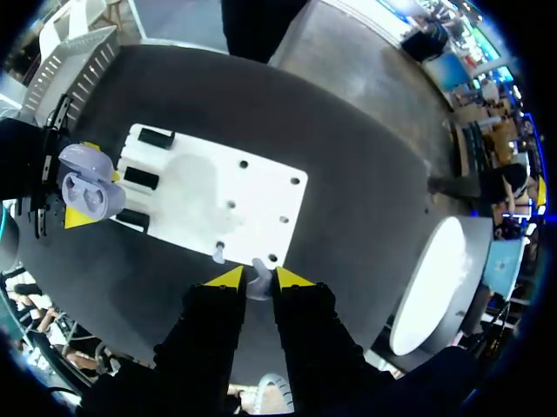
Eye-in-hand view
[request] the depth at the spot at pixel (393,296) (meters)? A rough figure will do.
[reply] Around 0.33m.
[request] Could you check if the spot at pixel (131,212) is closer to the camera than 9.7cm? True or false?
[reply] false
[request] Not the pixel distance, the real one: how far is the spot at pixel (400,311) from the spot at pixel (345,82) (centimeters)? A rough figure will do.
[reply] Somewhere around 148cm.
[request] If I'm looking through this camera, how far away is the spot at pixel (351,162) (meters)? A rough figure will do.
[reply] About 0.30m.
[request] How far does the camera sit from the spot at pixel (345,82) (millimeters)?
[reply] That's 1112mm.
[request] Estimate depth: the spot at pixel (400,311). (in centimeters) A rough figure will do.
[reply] Its depth is about 37cm.
